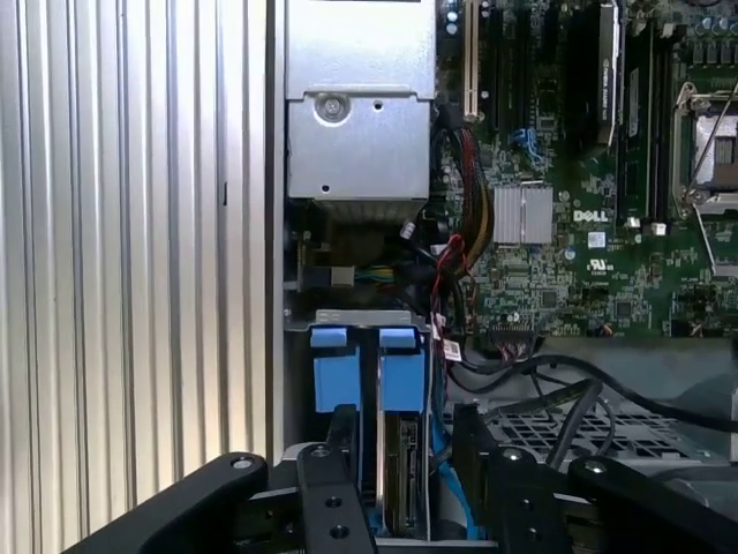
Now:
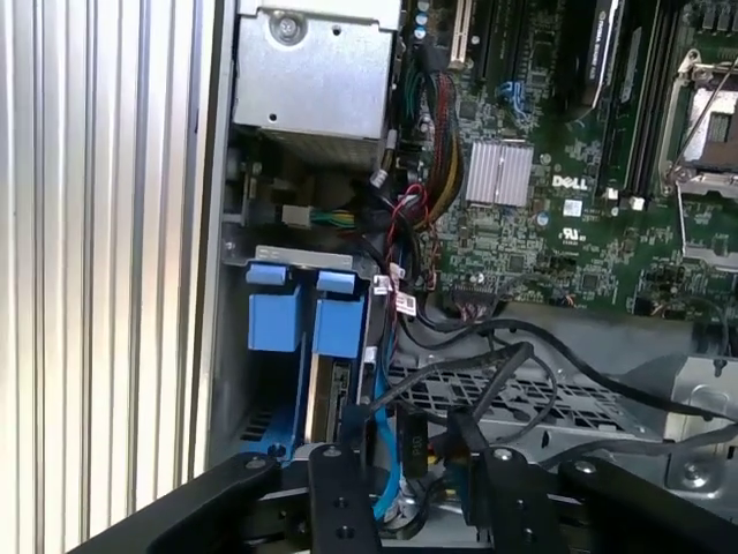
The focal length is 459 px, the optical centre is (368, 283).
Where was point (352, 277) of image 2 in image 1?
[411, 331]
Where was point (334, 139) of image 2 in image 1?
[383, 202]
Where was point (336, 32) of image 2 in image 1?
[377, 107]
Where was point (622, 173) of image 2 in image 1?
[641, 202]
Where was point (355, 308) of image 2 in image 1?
[417, 361]
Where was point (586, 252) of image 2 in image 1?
[615, 280]
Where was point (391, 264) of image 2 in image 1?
[436, 314]
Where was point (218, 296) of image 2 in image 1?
[284, 363]
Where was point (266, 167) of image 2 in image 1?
[313, 234]
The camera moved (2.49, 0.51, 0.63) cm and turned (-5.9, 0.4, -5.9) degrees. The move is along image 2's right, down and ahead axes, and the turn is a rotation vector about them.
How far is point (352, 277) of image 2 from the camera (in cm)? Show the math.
Match in image 1: (411, 331)
Lens distortion: small
Without the rotation = (411, 331) rotated by (5.9, -0.4, 5.9) degrees = (405, 288)
Shift in x = 405 - 352 = 53 px
Pixels from centre = 405 - 368 = 37 px
Depth = (focal length * move right - pixels from centre * move ahead) / shift = (459 * 2.49 - 37 * 0.63) / 53 = (1142.91 - 23.31) / 53 = 1119.6 / 53 = 21.1 cm
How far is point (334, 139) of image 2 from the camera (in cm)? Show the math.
Match in image 1: (383, 202)
Lens distortion: small
Without the rotation = (383, 202) rotated by (5.9, -0.4, 5.9) degrees = (391, 154)
Shift in x = 391 - 334 = 57 px
Pixels from centre = 391 - 368 = 23 px
Depth = (focal length * move right - pixels from centre * move ahead) / shift = (459 * 2.49 - 23 * 0.63) / 57 = (1142.91 - 14.49) / 57 = 1128.42 / 57 = 19.8 cm
